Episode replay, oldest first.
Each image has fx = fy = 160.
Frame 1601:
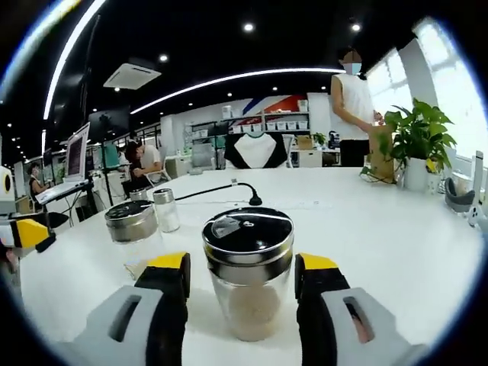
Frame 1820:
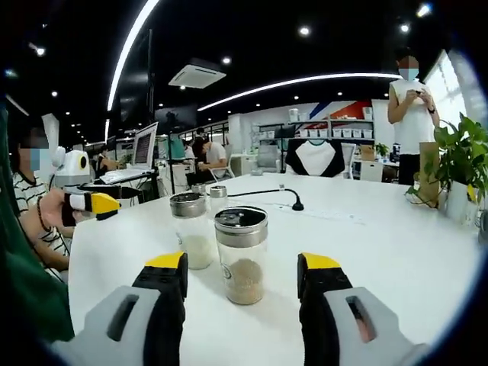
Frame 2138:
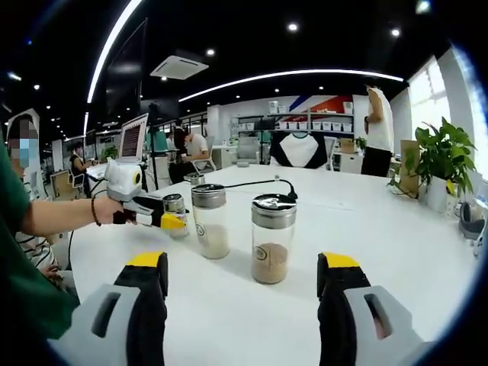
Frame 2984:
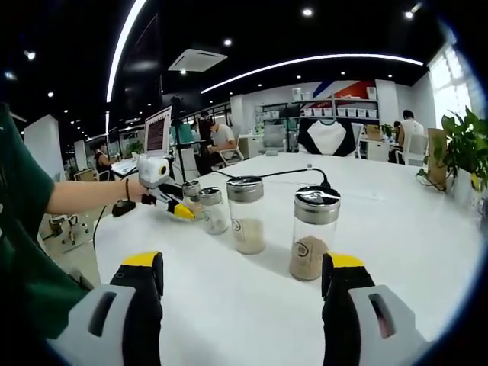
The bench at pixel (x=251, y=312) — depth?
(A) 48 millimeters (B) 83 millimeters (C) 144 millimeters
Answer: (C) 144 millimeters
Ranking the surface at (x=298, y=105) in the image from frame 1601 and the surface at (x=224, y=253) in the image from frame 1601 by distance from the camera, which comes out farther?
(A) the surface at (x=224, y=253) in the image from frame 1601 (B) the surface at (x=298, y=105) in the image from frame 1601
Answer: (B) the surface at (x=298, y=105) in the image from frame 1601
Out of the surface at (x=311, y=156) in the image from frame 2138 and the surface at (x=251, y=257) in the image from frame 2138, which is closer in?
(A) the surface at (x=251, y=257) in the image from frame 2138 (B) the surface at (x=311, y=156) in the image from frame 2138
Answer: (A) the surface at (x=251, y=257) in the image from frame 2138
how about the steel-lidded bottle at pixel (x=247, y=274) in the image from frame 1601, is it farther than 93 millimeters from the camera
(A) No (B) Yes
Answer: (A) No
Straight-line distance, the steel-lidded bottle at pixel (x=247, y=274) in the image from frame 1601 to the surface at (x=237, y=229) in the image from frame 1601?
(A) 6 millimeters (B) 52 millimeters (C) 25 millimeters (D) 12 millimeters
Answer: (C) 25 millimeters
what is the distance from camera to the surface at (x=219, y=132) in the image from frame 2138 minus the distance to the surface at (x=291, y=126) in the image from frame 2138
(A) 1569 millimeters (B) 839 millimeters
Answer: (B) 839 millimeters
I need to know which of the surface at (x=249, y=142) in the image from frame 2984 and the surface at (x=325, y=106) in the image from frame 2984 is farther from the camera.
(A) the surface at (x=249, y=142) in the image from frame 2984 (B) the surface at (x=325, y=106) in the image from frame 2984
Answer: (B) the surface at (x=325, y=106) in the image from frame 2984
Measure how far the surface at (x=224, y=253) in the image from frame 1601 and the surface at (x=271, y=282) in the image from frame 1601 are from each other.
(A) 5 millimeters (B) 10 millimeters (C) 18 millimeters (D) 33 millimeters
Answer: (D) 33 millimeters
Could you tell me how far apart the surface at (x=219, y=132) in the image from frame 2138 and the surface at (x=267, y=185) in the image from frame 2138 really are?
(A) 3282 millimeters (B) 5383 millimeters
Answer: (B) 5383 millimeters
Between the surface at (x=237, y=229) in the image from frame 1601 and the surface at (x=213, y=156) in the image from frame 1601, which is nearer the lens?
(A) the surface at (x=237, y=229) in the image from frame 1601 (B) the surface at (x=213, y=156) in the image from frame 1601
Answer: (A) the surface at (x=237, y=229) in the image from frame 1601
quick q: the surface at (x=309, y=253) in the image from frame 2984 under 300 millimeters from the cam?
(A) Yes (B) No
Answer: (A) Yes
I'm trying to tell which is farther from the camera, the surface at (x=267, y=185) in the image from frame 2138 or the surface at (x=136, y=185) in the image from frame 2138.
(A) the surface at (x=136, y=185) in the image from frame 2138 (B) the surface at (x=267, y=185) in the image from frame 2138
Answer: (B) the surface at (x=267, y=185) in the image from frame 2138
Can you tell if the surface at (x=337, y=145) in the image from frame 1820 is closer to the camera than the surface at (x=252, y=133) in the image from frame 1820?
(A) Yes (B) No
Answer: (A) Yes
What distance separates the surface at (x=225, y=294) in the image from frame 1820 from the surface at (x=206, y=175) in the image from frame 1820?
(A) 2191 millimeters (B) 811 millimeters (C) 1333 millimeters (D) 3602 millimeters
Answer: (A) 2191 millimeters
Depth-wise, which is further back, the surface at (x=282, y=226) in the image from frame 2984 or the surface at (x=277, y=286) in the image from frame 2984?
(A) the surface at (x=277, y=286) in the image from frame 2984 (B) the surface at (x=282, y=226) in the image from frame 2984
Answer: (B) the surface at (x=282, y=226) in the image from frame 2984
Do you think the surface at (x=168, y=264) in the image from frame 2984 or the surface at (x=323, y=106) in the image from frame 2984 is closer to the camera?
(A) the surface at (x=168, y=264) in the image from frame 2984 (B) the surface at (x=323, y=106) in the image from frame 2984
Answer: (A) the surface at (x=168, y=264) in the image from frame 2984
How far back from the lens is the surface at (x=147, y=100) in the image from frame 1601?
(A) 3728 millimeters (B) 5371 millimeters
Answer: (A) 3728 millimeters
